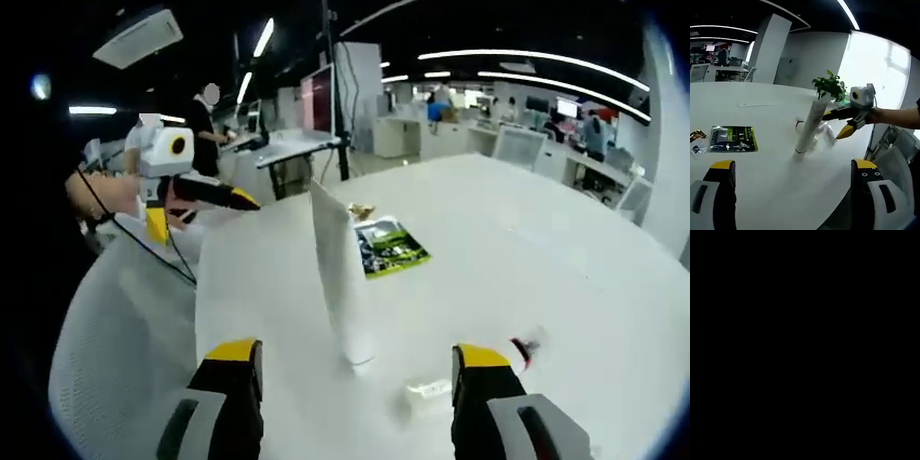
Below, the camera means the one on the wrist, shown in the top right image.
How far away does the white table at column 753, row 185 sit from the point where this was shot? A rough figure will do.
around 7 inches
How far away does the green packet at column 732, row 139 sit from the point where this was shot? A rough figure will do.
around 10 inches
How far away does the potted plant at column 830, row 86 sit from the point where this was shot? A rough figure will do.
around 41 inches
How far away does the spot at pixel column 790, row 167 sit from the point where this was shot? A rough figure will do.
around 10 inches
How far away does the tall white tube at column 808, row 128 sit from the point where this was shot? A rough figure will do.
around 10 inches
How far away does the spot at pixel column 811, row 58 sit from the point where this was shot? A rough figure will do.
around 116 inches
